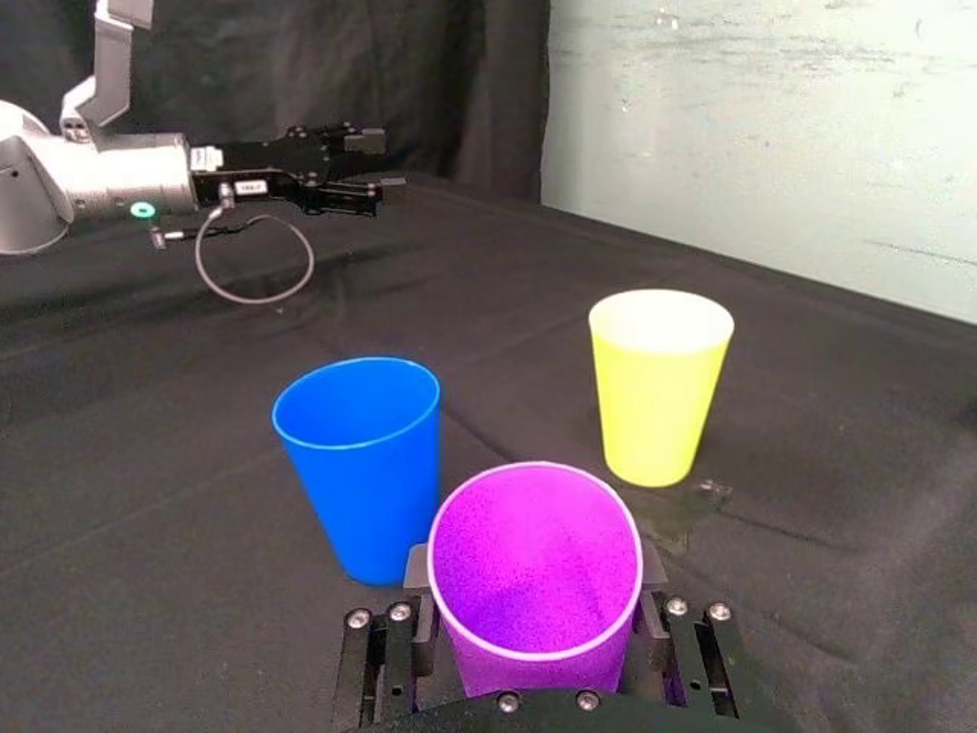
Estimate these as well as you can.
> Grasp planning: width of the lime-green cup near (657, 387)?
52 mm
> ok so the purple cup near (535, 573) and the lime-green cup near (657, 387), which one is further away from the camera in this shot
the lime-green cup
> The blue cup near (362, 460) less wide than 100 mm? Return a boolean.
true
